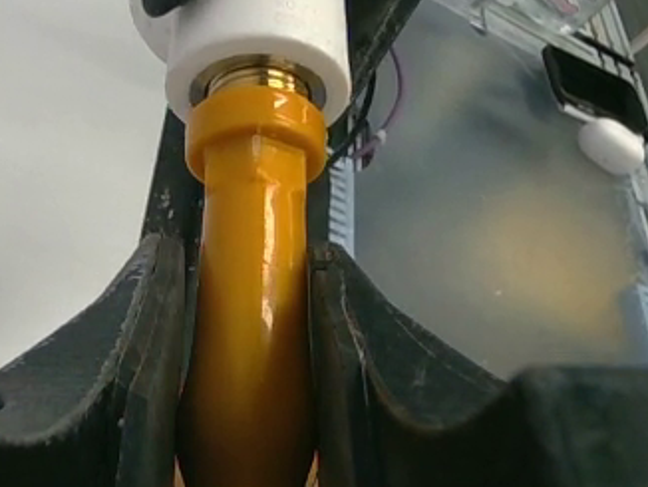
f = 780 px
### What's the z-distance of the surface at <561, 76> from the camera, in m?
0.894 m

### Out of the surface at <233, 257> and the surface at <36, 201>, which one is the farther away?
The surface at <36, 201>

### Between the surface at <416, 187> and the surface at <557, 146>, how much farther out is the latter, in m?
0.173 m

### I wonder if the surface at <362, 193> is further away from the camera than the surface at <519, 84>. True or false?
False

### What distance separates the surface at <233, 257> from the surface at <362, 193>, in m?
0.514 m

